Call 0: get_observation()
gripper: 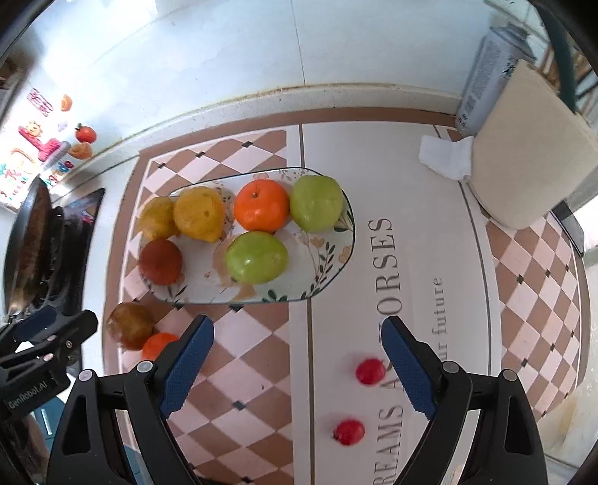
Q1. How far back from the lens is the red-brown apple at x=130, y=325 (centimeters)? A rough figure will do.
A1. 21 centimetres

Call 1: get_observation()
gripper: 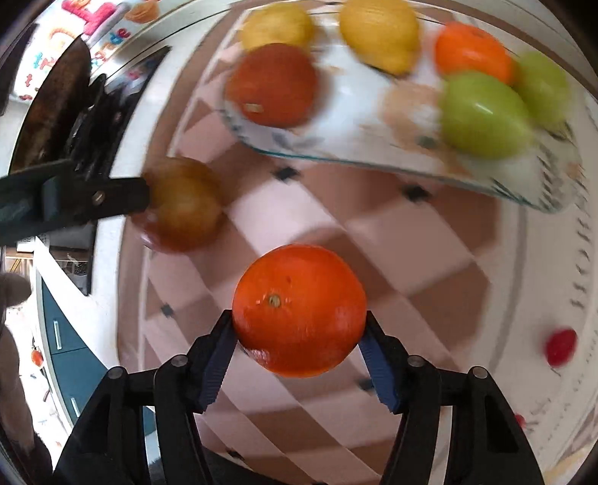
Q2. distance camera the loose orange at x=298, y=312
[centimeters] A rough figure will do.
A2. 8 centimetres

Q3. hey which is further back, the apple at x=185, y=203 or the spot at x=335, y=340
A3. the apple at x=185, y=203

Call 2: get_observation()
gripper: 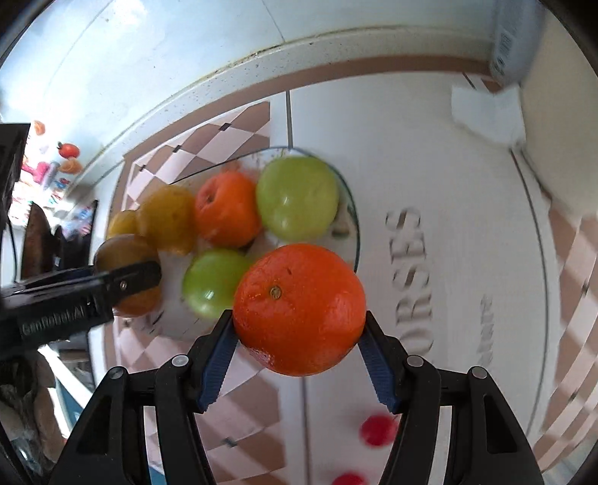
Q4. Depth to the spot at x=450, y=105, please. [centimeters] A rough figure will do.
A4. 17 centimetres

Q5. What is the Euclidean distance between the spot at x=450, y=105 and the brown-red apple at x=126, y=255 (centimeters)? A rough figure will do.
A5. 32 centimetres

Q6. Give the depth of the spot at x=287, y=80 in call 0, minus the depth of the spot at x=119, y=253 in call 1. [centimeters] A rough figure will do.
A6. 10 centimetres

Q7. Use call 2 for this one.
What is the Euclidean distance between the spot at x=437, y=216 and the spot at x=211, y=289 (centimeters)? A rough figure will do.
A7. 18 centimetres

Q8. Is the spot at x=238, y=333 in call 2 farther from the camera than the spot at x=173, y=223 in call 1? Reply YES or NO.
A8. NO

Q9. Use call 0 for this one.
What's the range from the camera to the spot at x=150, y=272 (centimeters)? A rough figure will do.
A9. 22 centimetres

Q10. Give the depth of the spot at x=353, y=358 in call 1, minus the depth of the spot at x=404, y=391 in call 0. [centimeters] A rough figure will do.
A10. -7 centimetres

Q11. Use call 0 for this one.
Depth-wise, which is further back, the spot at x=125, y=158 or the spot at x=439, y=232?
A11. the spot at x=125, y=158

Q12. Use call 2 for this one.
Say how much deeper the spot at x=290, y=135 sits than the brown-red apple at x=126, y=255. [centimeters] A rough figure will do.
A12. 8 centimetres

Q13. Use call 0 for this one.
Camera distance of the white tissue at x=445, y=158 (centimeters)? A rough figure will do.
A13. 27 centimetres

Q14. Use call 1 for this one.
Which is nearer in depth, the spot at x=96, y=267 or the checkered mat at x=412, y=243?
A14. the checkered mat at x=412, y=243

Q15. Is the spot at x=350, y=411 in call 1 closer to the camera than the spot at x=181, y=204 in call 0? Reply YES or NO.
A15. YES

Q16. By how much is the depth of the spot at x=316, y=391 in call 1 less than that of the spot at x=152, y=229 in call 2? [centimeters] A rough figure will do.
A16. 4 centimetres

